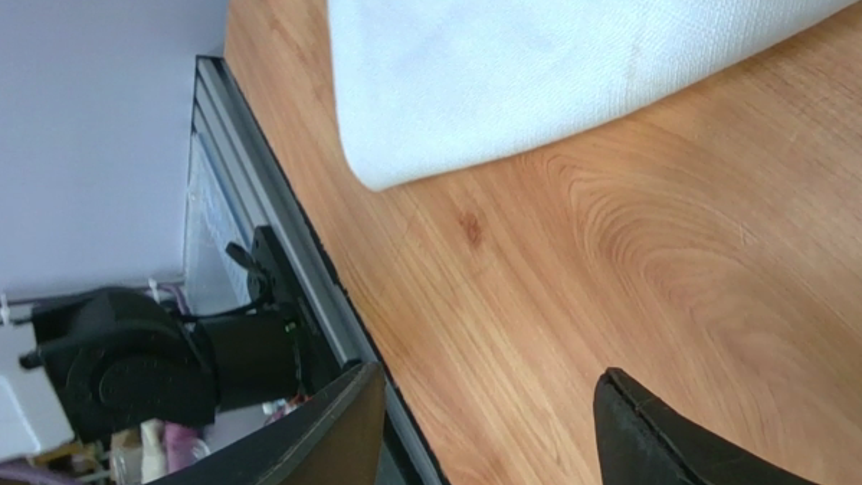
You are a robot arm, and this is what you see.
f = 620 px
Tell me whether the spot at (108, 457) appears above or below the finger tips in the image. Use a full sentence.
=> In the image, the spot at (108, 457) is below the finger tips.
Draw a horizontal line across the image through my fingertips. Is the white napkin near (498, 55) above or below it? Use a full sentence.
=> The white napkin near (498, 55) appears above the fingertips in the image.
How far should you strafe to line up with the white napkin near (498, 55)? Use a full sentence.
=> Taken left-right from the claw, the white napkin is located 0.4 centimetres right.
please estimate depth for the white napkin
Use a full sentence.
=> The estimated depth of the white napkin from the camera is 22.6 centimetres.
